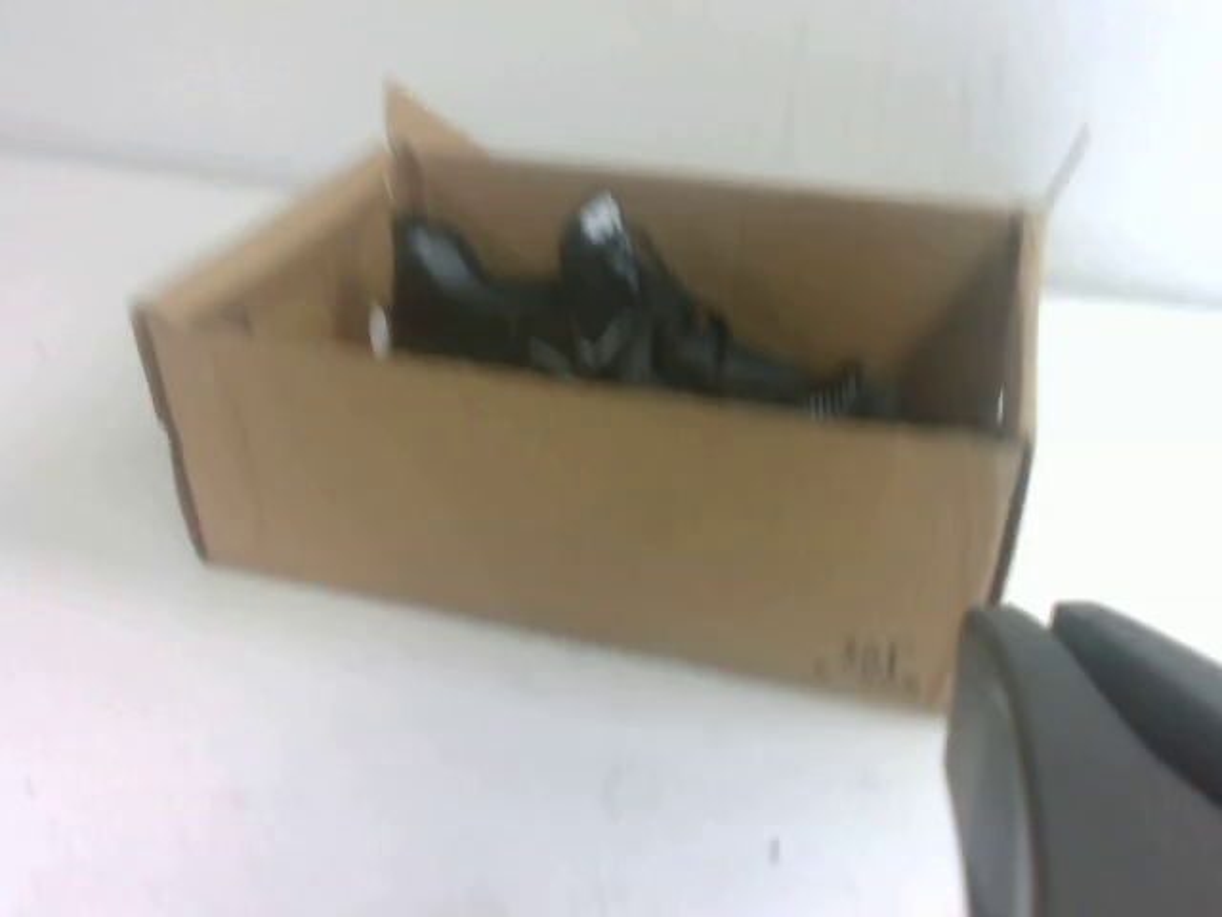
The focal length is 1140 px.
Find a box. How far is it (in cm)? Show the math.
Pixel: (766, 543)
Edges: (144, 299), (1027, 468)
Span in the image = √((1027 − 144)² + (468 − 299)²) = 899 px
Real span ≈ 31.7 cm
Distance = focal length × real span ÷ span in the image = 1140 × 31.7 ÷ 899 = 40.2 cm
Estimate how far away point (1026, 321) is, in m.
0.408
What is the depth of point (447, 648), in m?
0.452
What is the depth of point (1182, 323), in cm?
67.2
